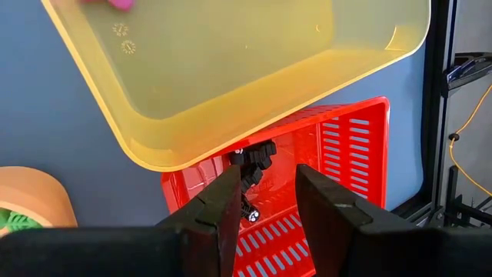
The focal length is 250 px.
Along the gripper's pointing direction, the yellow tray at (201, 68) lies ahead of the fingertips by 7.1 cm.
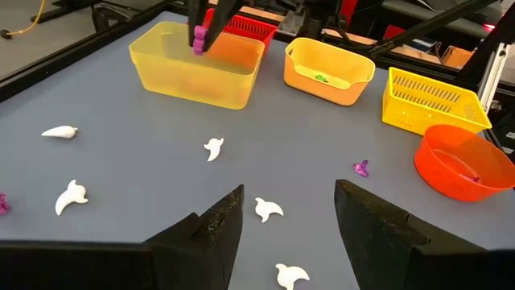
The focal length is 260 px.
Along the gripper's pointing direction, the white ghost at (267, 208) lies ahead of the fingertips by 14.7 cm.
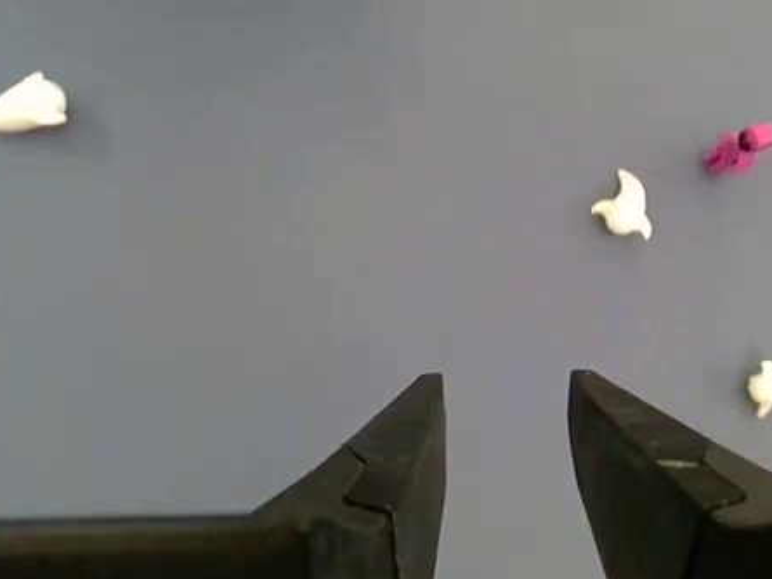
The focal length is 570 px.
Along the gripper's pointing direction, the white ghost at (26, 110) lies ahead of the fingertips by 11.0 cm.
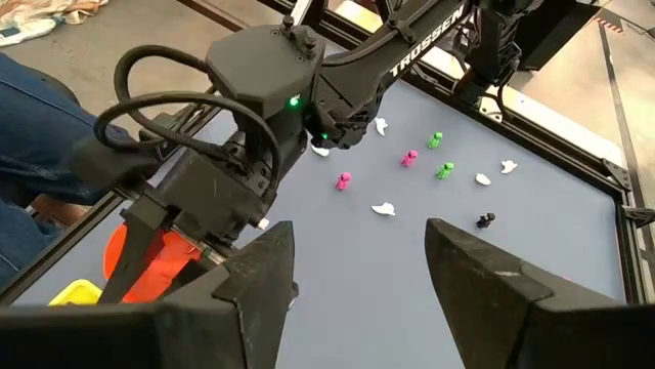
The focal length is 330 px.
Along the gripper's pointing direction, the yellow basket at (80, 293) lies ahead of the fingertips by 14.9 cm.
